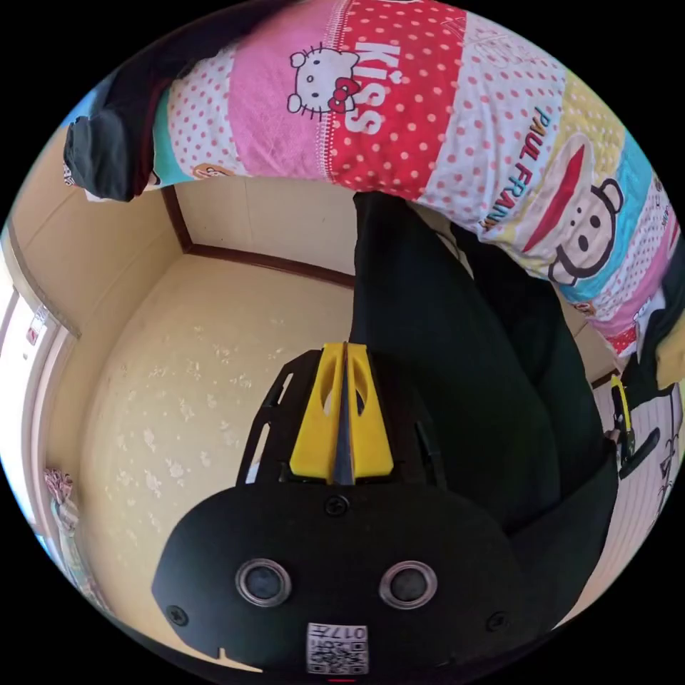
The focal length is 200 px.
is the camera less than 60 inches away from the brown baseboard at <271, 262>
yes
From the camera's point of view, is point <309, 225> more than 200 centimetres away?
no
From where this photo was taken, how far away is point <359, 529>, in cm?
Estimated at 4.1 centimetres.
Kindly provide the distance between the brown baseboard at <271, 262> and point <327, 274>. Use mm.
Roughly 358 millimetres in a straight line.
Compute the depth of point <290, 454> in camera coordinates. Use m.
I'd say 0.065 metres.
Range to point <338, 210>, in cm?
Somewhere near 79.9 centimetres.
